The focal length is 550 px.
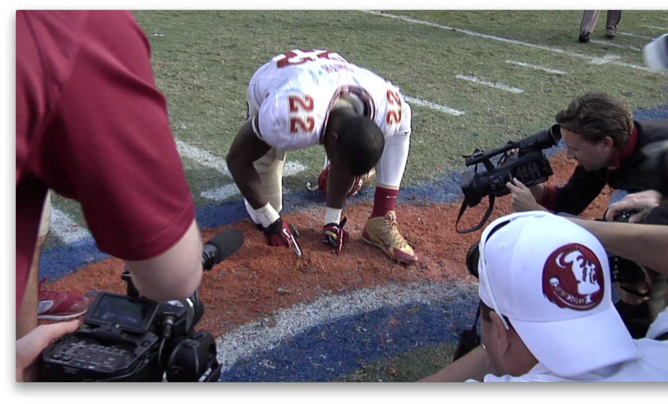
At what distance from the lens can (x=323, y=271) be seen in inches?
123

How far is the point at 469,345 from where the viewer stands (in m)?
1.95

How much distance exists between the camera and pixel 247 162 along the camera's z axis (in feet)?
10.5

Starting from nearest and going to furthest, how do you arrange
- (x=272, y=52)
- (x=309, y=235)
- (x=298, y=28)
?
1. (x=309, y=235)
2. (x=272, y=52)
3. (x=298, y=28)

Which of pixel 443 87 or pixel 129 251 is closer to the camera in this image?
pixel 129 251

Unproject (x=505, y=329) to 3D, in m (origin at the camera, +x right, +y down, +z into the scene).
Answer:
(0.44, 0.33, 1.43)

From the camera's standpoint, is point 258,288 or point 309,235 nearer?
point 258,288

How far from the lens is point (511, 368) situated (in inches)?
56.2

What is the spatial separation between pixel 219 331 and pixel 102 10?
1958 millimetres

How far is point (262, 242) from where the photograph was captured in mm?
3338

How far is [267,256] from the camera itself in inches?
126

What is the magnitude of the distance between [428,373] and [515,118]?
147 inches

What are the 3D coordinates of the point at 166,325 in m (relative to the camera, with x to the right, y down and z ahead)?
(-0.40, 0.30, 1.34)

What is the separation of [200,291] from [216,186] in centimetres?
127

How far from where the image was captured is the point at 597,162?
2.92 metres

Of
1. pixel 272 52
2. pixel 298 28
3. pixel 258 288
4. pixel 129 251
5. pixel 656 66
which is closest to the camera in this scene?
pixel 129 251

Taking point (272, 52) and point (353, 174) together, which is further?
point (272, 52)

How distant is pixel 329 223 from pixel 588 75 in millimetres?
5211

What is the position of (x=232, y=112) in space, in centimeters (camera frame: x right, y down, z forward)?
(-93, -82, 506)

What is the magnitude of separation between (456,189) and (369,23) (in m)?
5.69

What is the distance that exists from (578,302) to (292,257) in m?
2.05

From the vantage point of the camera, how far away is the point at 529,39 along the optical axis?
28.5 ft

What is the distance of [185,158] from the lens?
423cm
